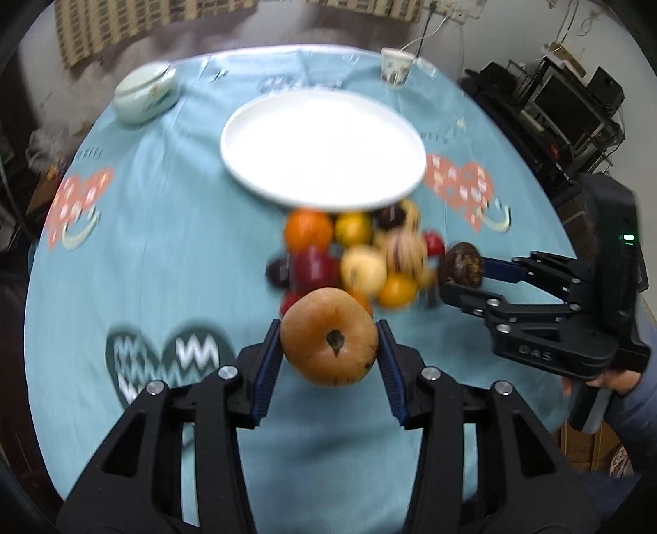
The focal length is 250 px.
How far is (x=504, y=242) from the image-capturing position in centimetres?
29.5

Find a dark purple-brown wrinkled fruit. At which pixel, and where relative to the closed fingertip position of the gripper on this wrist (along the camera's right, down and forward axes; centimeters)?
[460,264], offset (10.1, -3.2, 4.3)

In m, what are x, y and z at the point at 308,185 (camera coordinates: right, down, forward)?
(-0.023, -0.083, 0.270)

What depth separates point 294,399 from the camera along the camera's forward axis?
18.2 centimetres

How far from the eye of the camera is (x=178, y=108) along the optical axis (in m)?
0.321

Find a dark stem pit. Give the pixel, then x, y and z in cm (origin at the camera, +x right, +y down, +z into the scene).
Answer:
[328, 337], at (0.0, 3.2, 10.1)

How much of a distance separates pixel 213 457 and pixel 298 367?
0.204 feet

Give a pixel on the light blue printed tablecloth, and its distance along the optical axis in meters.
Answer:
[164,246], 0.220 meters

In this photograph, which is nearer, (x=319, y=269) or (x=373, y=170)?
(x=319, y=269)

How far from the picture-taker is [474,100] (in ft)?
3.058

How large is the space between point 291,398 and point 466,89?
60.67 inches

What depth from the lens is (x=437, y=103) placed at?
0.430 m

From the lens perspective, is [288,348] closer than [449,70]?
Yes

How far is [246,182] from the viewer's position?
0.226 meters

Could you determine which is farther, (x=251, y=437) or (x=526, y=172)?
(x=526, y=172)

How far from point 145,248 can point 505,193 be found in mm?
515

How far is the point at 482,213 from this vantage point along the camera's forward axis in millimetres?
310

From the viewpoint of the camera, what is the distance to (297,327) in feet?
0.333

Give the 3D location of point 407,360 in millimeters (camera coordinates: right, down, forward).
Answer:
(28, 36, 82)

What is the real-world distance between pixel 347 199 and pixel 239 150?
15.2 cm
